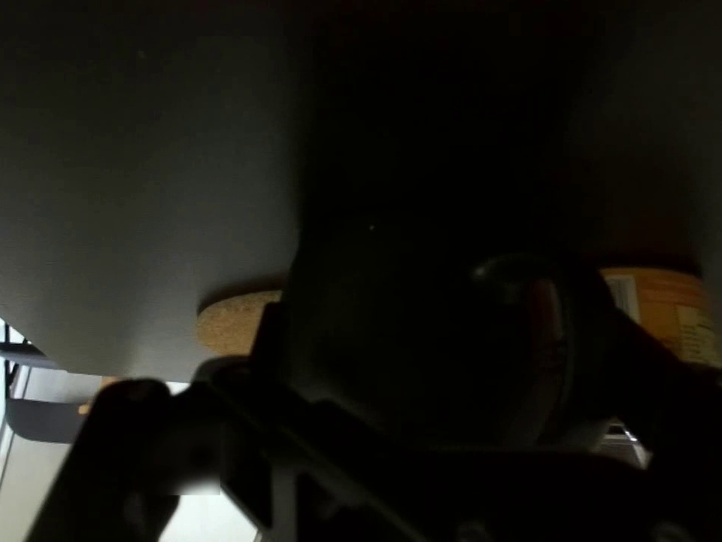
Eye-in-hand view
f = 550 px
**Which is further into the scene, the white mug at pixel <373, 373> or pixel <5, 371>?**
not in frame

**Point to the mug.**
<404, 339>

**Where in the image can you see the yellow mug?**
not in frame

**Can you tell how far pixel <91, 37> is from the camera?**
0.114 metres

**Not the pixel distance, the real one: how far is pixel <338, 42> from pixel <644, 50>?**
0.062 metres

